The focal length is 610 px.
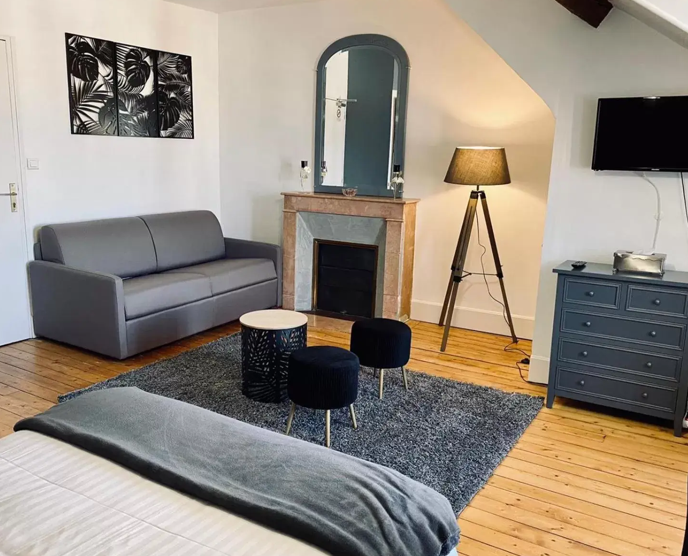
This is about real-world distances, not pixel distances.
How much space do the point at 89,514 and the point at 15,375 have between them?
109 inches

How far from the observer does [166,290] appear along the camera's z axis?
433 centimetres

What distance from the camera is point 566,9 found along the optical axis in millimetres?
3524

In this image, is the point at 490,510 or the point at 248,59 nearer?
the point at 490,510

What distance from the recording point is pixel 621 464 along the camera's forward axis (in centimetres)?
299

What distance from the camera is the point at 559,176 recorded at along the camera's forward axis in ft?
12.2

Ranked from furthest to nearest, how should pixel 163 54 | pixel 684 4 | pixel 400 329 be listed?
1. pixel 163 54
2. pixel 400 329
3. pixel 684 4

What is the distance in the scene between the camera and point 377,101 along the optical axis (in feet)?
16.9

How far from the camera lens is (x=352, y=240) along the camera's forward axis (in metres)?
5.27

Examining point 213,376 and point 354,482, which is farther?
point 213,376

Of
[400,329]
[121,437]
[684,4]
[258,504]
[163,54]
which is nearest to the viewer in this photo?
[258,504]

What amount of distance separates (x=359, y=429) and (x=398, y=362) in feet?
1.72

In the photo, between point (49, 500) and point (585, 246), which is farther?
point (585, 246)

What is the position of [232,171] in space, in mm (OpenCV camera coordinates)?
(-1091, -1050, 5996)

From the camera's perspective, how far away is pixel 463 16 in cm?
389

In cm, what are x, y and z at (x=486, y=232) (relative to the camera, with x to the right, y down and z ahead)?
(114, -36, 486)

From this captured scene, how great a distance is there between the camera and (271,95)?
5.63m

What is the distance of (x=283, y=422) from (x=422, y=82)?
3.04m

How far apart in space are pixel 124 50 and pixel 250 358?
3.00 meters

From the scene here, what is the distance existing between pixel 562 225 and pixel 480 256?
3.90 feet

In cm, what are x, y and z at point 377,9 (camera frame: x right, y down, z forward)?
(28, -219, 499)

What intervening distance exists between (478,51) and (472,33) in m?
0.15

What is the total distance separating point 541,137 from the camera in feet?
14.8
